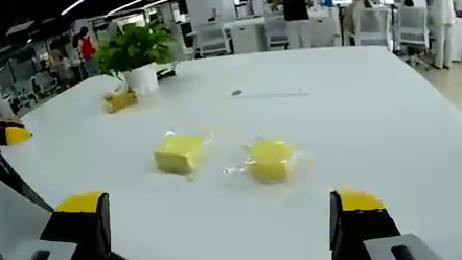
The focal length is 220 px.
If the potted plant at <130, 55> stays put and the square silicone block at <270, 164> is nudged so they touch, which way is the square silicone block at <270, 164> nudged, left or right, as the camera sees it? left
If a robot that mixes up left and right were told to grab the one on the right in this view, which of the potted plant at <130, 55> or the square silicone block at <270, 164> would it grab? the potted plant
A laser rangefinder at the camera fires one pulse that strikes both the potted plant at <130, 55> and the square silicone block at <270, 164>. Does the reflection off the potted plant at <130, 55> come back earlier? no
